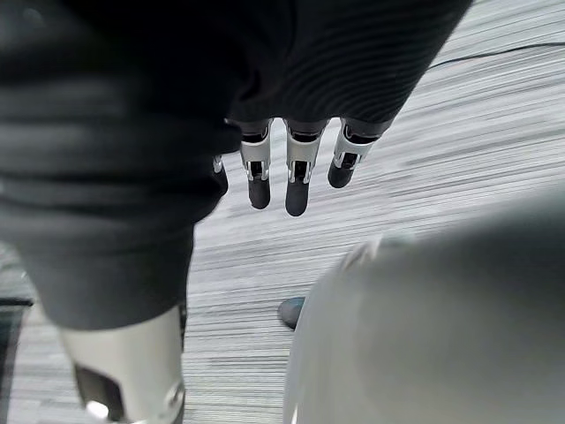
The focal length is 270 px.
Query: Camera distance of the point at (444, 66), in cm? Roughly is fine. Just the number.
Result: 60
Query: how far apart the point at (405, 215) and the point at (26, 49)
In cm, please. Roughly is fine. Just the number.
Result: 58
Query: At what distance from the camera does the point at (402, 140) appear, in cm? Roughly is fine. Just the number.
Result: 58
Query: From the camera, how far is the point at (180, 367), in cm? Roughly is fine. Just the number.
Result: 7
Query: Find the depth of the point at (288, 301). In cm, please. Roughly is fine. Just the number.
Result: 55
